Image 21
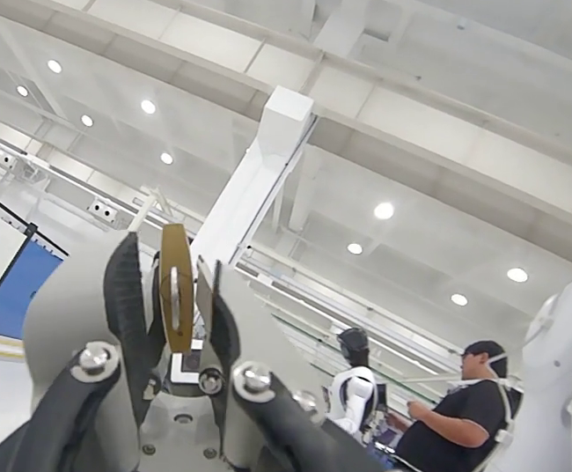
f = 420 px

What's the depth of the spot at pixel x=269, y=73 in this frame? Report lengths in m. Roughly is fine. 8.0
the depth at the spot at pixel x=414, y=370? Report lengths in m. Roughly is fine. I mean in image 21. 9.4
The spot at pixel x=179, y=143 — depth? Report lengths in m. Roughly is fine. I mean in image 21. 9.6
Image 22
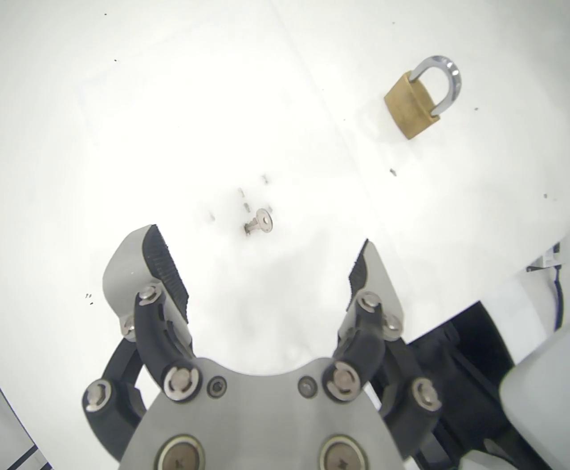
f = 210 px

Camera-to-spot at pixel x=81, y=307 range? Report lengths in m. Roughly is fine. 0.2
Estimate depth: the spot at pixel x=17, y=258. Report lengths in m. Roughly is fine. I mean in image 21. 3.2
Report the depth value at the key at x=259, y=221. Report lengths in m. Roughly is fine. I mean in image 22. 0.2
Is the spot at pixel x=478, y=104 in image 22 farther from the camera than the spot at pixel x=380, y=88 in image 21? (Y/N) N
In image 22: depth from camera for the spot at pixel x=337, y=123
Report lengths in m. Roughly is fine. 0.2
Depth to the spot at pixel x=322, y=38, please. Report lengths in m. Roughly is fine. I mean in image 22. 0.2
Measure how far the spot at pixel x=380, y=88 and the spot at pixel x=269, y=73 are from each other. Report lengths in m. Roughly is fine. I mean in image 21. 2.0
